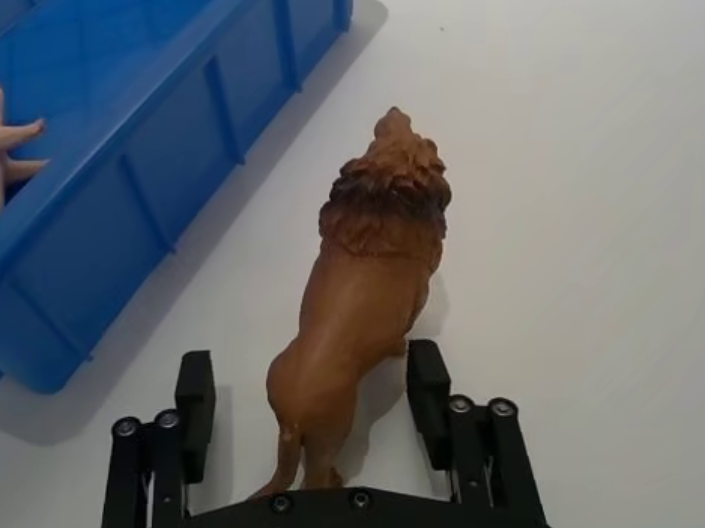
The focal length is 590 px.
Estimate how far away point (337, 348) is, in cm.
14.0
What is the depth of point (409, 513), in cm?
10.9
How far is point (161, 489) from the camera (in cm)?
13.0
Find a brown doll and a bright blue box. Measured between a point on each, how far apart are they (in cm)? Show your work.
Brown doll: pixel (381, 218), depth ≈ 14.6 cm
Bright blue box: pixel (151, 0), depth ≈ 31.1 cm
Offset across the image ≈ 14.9 cm
Depth offset = 31.1 − 14.6 = 16.5 cm
Straight-line distance = √(offset across the image² + depth offset²) = √(14.9² + 16.5²) = 22.2 cm
